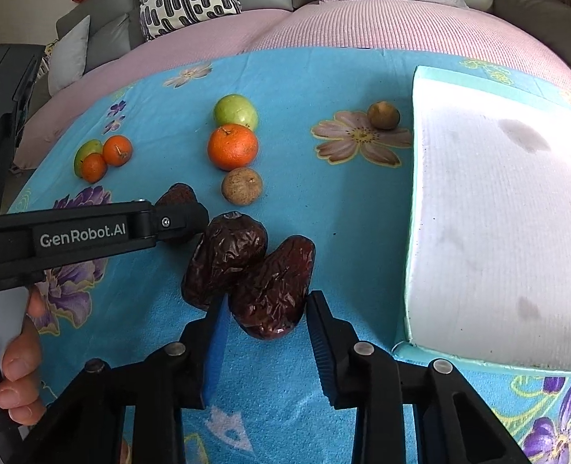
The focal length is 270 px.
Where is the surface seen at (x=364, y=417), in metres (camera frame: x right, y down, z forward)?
(0.020, 0.045, 0.053)

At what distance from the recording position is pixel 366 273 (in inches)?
5.42

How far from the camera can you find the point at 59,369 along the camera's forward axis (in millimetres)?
129

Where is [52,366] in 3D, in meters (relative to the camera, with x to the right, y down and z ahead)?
(-0.178, 0.107, 0.130)

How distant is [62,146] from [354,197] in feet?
1.636

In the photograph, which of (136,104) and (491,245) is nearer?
(491,245)

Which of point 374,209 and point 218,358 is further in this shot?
point 374,209

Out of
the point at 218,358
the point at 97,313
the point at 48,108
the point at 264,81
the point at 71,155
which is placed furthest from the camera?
the point at 48,108

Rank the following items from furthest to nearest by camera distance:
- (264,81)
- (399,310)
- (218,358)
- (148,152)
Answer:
(264,81) > (148,152) > (399,310) > (218,358)

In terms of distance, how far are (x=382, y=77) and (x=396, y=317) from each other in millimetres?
247

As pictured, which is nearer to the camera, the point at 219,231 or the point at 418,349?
the point at 418,349

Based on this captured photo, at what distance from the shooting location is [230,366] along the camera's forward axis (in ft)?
0.406

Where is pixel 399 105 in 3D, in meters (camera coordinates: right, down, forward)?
(0.107, -0.116, 0.214)

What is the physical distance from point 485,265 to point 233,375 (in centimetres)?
14.8

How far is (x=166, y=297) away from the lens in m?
0.152

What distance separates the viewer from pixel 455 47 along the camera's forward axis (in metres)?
0.291

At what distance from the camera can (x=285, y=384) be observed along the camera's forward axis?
11.4 cm

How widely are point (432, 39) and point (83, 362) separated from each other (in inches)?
22.90

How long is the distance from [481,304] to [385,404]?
95 mm

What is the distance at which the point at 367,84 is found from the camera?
24.1 centimetres

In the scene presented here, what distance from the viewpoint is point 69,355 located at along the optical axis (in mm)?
136

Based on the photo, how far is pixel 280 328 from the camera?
0.359 ft

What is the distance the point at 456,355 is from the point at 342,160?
0.484 feet
